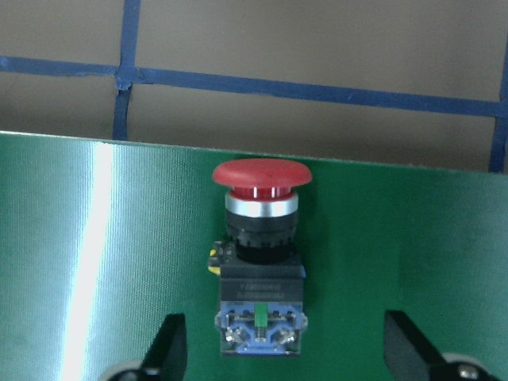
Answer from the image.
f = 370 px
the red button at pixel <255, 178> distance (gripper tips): 64 mm
